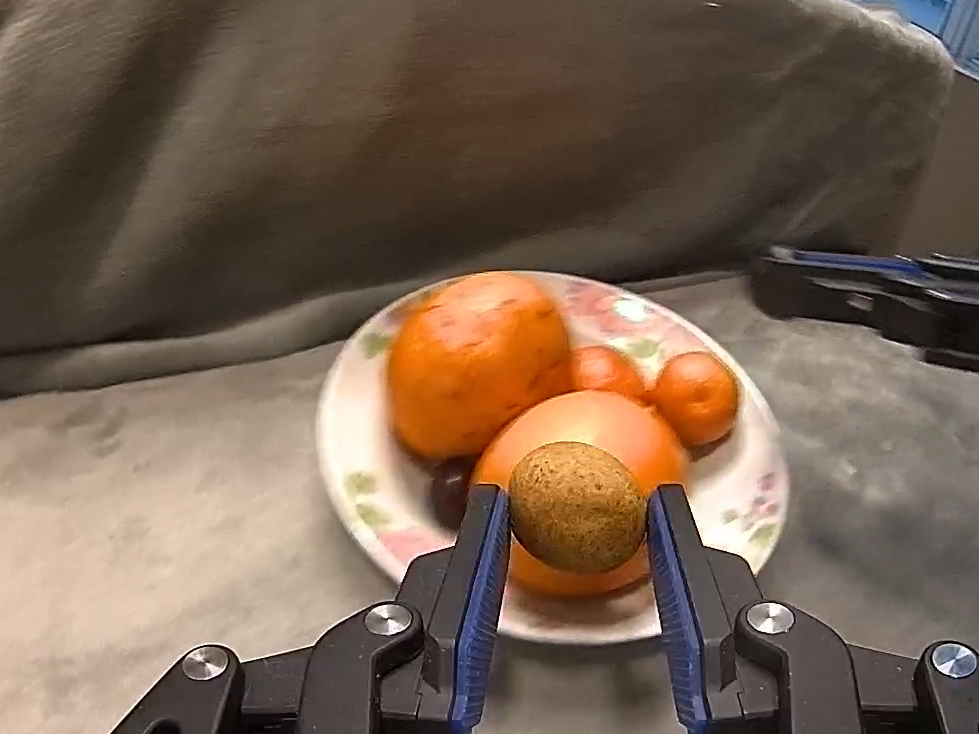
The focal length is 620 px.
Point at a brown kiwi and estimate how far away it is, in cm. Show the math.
Location: (577, 508)
Edge pixels: (510, 507), (644, 507)
Apparent size = 644 - 510 = 134 px
Physical size: about 2.7 cm
Distance = focal length * physical size / apparent size = 620 * 2.7 / 134 = 12.5 cm
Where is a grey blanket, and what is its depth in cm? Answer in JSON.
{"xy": [160, 115], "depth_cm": 17.7}
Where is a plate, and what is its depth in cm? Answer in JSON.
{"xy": [377, 485], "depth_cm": 19.8}
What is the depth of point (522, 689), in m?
0.175
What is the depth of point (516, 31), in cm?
22.5
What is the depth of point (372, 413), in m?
0.220
